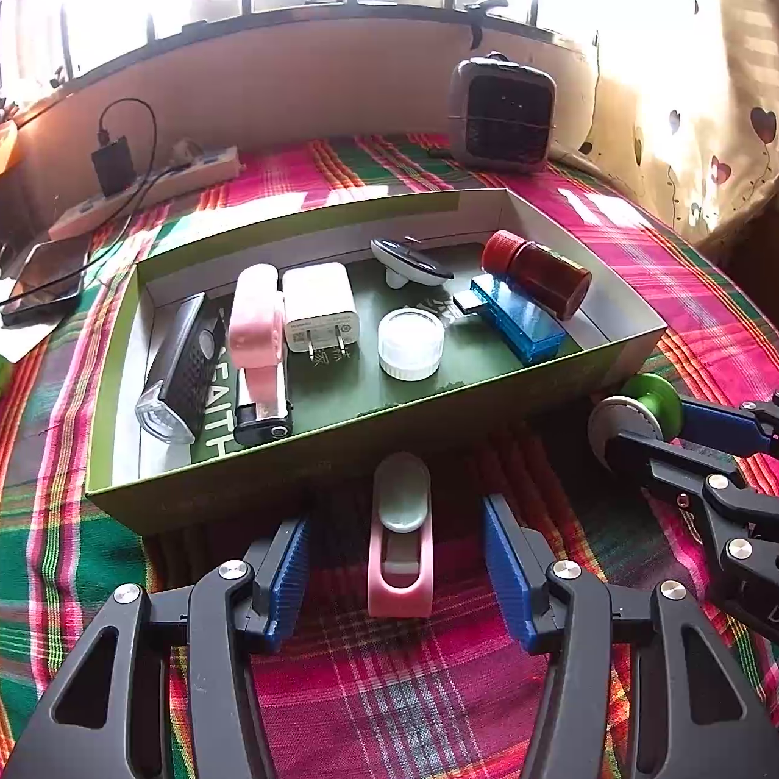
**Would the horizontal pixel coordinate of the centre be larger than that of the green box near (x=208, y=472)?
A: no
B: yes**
B

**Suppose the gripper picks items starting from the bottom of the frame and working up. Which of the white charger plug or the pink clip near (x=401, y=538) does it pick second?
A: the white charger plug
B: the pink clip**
A

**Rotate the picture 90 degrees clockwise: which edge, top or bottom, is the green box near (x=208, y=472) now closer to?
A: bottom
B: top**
B

